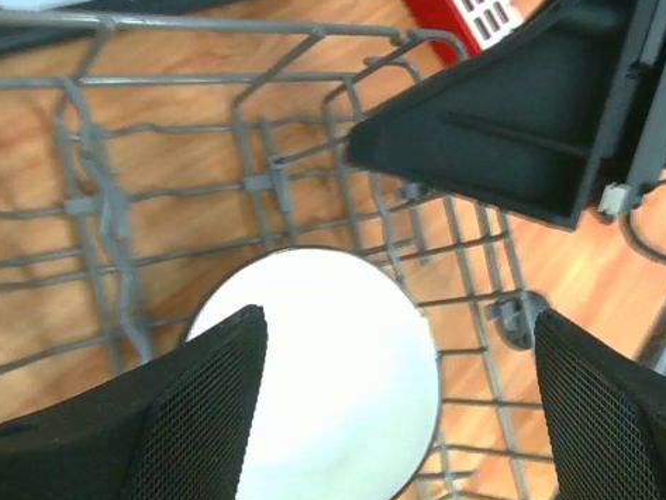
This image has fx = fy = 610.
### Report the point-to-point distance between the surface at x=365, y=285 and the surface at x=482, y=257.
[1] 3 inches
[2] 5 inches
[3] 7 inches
[3] 7 inches

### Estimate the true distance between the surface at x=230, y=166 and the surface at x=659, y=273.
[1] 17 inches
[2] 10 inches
[1] 17 inches

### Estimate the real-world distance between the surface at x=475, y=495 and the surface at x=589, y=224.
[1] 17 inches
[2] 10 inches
[2] 10 inches

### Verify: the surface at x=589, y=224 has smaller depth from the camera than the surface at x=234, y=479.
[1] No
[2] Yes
[1] No

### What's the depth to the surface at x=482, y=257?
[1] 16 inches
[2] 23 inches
[1] 16 inches

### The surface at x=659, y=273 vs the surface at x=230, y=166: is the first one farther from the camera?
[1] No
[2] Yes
[2] Yes

